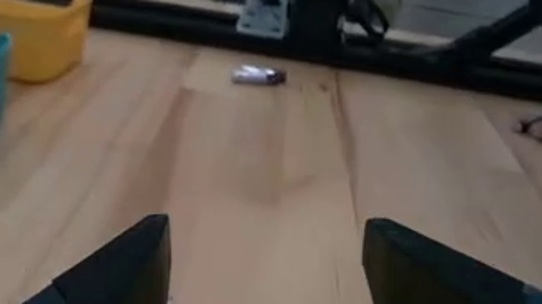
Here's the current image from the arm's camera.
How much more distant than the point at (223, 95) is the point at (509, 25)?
7.8 cm
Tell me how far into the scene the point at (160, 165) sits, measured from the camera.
35.1 cm
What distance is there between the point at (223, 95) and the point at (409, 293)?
38.7 cm
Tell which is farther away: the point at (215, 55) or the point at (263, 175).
The point at (215, 55)
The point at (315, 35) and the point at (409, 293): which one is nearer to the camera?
The point at (409, 293)
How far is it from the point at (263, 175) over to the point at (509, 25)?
32.5 cm
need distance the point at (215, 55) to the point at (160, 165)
22.3 cm
